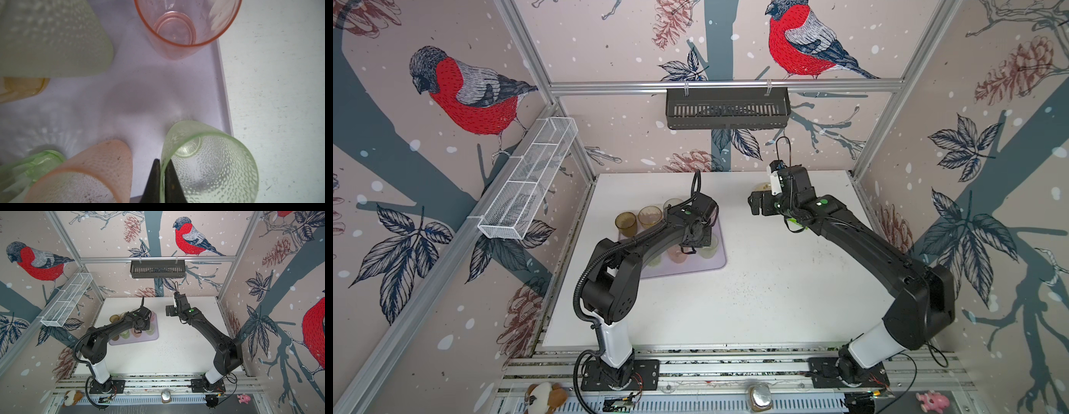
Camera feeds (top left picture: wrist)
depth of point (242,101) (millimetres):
161
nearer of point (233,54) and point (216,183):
point (216,183)
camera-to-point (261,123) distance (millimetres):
165
